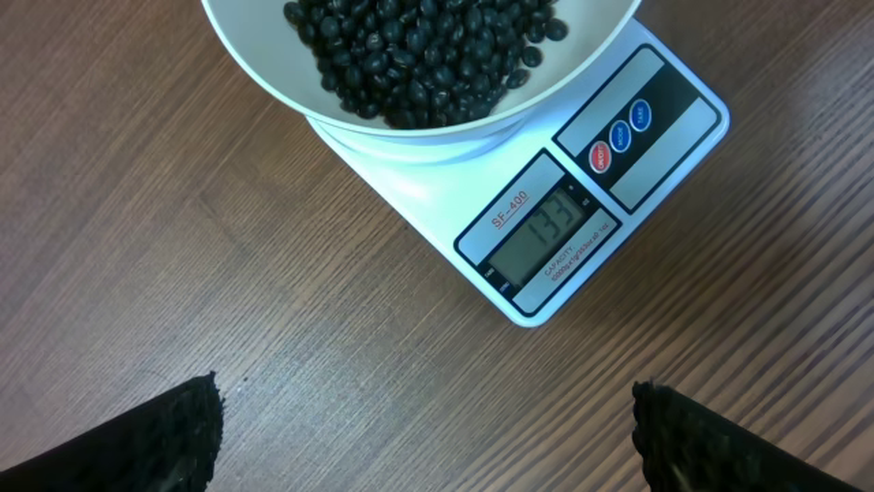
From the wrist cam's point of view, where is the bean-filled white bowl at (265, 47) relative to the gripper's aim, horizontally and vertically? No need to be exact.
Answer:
It needs 7 cm to the left and 7 cm up.
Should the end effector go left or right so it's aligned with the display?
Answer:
Going by the photo, right.
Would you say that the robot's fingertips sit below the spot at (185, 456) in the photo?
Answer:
No.
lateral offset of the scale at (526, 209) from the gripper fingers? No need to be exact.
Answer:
Around 4 cm to the right.
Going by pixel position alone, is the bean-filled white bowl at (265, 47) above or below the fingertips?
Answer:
In the picture, the bean-filled white bowl at (265, 47) is above the fingertips.
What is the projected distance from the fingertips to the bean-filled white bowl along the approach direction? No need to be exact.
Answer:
13 cm ahead.
